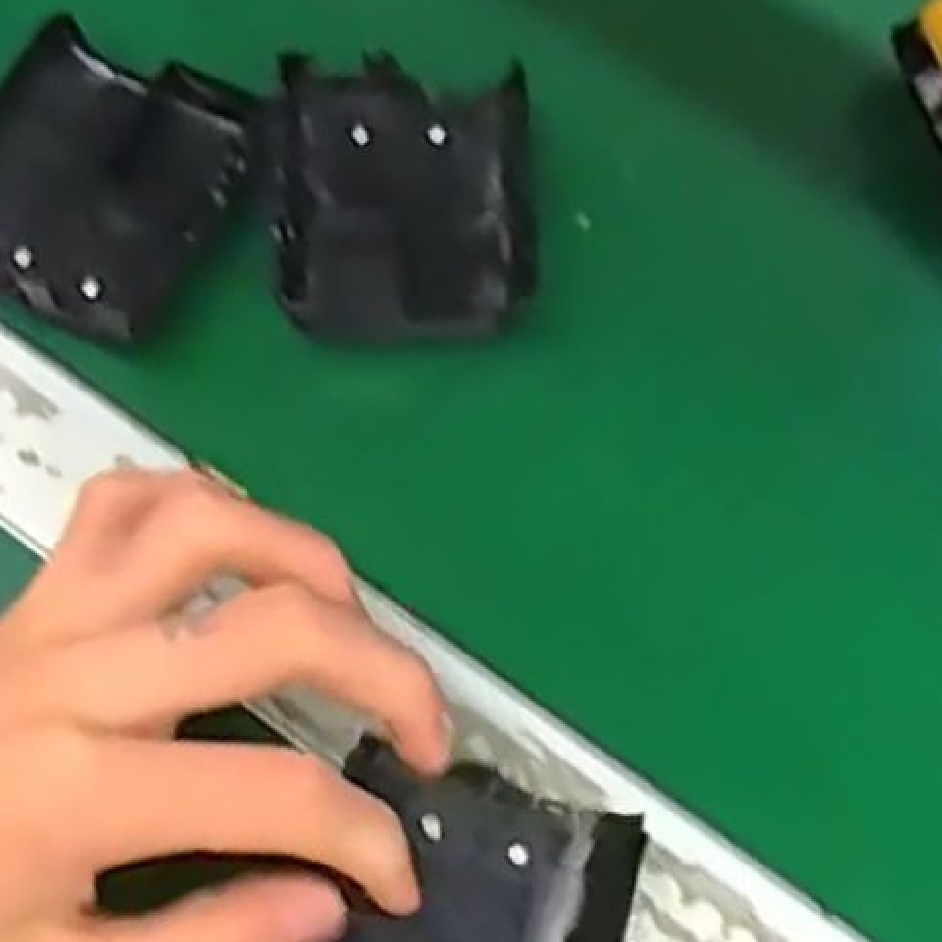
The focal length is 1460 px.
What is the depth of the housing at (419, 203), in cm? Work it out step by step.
Edges: (380, 54), (380, 349)
Actual span ≈ 8.0 cm
Span in the image = 349 − 54 = 295 px
Distance from the camera = focal length × actual span / span in the image = 1460 × 8.0 / 295 = 39.6 cm
